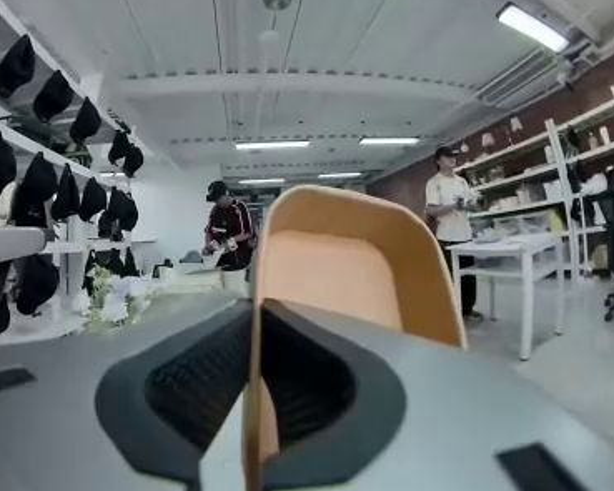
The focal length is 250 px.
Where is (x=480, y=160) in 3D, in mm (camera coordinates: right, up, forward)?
(2798, 1170, 3572)

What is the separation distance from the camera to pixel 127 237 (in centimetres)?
161.8

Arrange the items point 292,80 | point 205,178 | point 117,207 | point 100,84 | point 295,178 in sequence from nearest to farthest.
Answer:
point 117,207 → point 100,84 → point 292,80 → point 205,178 → point 295,178

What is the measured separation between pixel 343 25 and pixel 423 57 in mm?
1201

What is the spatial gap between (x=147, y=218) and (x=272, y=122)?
131.05 inches

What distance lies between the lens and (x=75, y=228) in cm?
155.9

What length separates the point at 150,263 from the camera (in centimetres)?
469.3

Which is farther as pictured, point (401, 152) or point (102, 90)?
point (401, 152)

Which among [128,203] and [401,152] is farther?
[401,152]

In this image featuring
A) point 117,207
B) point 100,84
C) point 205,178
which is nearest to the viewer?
point 117,207

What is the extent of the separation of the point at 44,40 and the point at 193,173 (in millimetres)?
3858

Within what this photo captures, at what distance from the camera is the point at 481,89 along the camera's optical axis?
2.96 m

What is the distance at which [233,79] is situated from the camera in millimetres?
2259

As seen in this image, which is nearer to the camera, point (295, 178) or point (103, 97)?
point (103, 97)

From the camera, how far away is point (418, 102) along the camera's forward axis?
11.299 ft

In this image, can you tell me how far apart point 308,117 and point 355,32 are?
1.85 metres

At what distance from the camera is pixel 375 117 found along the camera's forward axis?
391.7 centimetres

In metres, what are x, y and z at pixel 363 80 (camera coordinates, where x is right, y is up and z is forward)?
(0.774, 1.945, 2.645)

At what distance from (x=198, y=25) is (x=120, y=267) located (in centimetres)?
207.4

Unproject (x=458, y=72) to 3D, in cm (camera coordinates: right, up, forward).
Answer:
(215.5, 212.6, 267.9)

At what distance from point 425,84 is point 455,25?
1.08m

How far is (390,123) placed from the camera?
4269mm

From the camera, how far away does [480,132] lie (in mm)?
3853
